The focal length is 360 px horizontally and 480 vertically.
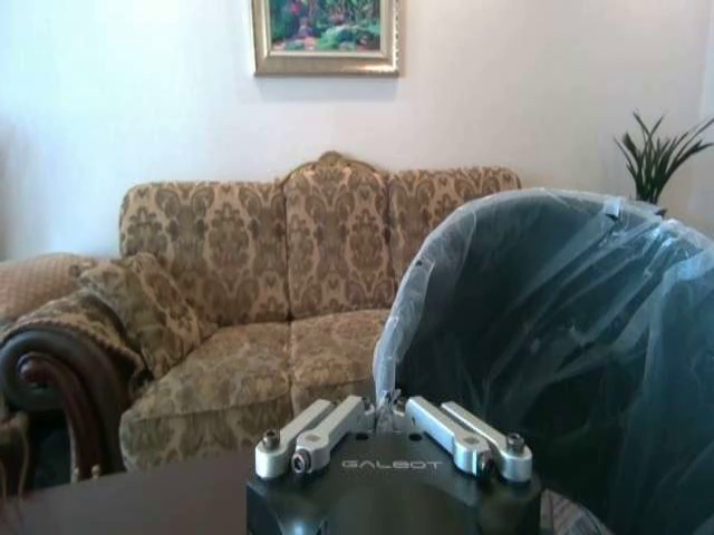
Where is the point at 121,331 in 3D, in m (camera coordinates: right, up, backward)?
(-0.841, -0.167, -1.270)

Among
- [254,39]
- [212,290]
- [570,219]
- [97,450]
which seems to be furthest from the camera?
[254,39]

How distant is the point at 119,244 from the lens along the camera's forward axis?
5.487ft

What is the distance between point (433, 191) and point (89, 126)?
1.80 metres

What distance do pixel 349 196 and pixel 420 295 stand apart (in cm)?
166.5

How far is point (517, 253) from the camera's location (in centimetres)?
26.7

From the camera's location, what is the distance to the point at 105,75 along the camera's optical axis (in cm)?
184.6

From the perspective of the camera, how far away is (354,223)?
186.6 cm

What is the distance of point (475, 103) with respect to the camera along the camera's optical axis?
2237 mm

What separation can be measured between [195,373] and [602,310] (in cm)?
129.0

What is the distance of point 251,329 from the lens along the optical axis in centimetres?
166.7

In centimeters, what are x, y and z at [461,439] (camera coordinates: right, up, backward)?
(4.3, -5.4, -15.2)

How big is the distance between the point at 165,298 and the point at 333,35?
1374 millimetres

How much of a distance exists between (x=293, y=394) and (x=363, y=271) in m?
0.73

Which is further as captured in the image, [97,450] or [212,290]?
[212,290]

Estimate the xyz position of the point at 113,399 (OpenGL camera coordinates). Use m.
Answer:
(-0.807, -0.322, -1.178)

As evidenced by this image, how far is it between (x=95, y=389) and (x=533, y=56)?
2.58 m

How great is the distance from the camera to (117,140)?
1.89 m

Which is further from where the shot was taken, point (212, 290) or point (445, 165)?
point (445, 165)

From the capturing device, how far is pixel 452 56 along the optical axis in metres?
2.18

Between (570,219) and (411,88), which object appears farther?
(411,88)

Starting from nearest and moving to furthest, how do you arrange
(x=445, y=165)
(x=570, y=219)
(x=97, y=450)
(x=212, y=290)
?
(x=570, y=219) < (x=97, y=450) < (x=212, y=290) < (x=445, y=165)

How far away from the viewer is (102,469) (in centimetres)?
116.2
